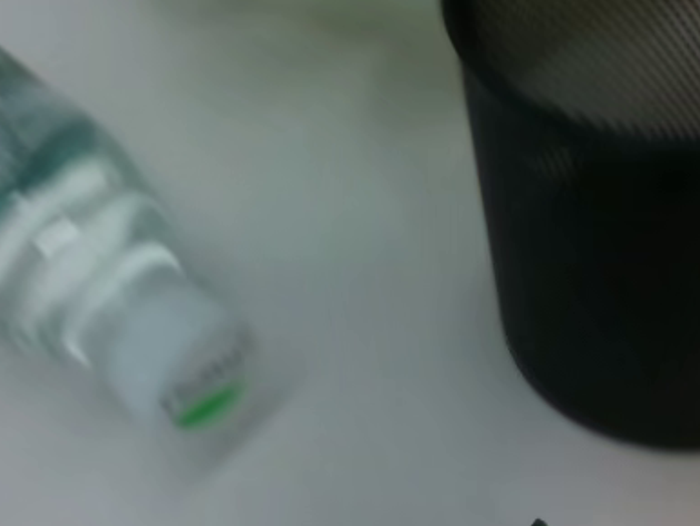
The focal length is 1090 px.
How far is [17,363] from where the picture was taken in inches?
11.82

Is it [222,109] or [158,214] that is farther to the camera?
[222,109]

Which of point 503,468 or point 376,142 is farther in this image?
point 376,142

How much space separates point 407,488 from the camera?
259 millimetres

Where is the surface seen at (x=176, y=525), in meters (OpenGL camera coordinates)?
(-0.042, -0.063, -0.265)

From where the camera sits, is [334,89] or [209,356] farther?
[334,89]

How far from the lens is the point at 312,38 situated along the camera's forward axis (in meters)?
0.349

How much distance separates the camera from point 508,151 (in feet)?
0.622

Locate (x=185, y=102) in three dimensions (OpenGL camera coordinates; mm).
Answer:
(-52, 51, -345)

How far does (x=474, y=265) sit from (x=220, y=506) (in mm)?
90

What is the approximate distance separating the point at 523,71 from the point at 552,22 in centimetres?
1.2

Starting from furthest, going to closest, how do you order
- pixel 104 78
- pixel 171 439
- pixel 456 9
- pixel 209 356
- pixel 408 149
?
pixel 104 78, pixel 408 149, pixel 171 439, pixel 209 356, pixel 456 9

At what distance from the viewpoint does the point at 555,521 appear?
0.248m

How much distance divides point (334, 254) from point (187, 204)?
5.0 centimetres

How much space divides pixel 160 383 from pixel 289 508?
47mm

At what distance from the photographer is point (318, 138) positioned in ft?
1.067

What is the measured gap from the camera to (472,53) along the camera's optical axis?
0.185 meters

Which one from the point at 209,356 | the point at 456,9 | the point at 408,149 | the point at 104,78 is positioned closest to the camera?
the point at 456,9

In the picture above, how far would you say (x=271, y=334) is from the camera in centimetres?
29.0

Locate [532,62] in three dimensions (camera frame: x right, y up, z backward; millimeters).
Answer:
(39, 44, -239)

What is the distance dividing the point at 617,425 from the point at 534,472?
0.88 inches

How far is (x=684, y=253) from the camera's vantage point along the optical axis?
19.0 centimetres

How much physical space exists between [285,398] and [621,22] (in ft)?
0.396
